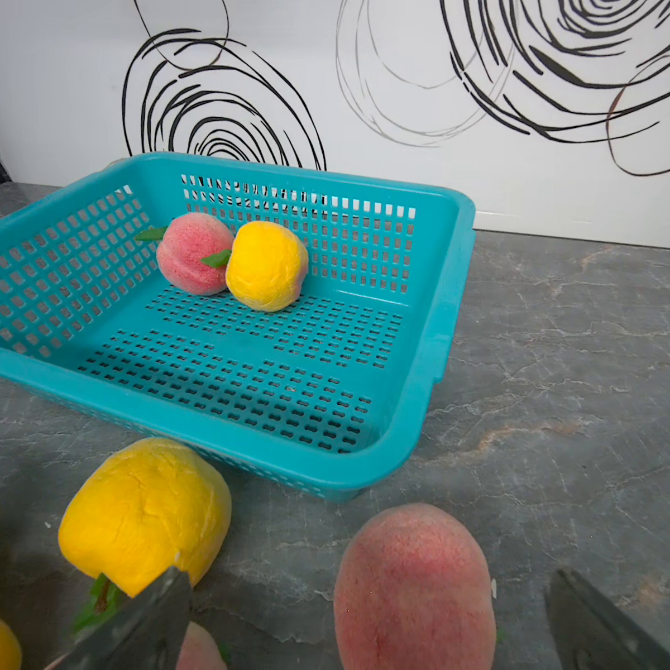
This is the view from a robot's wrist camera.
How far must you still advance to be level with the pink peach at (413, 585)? around 3.3 centimetres
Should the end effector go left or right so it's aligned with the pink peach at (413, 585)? right
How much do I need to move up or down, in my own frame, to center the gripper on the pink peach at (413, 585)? down by 6.7 centimetres
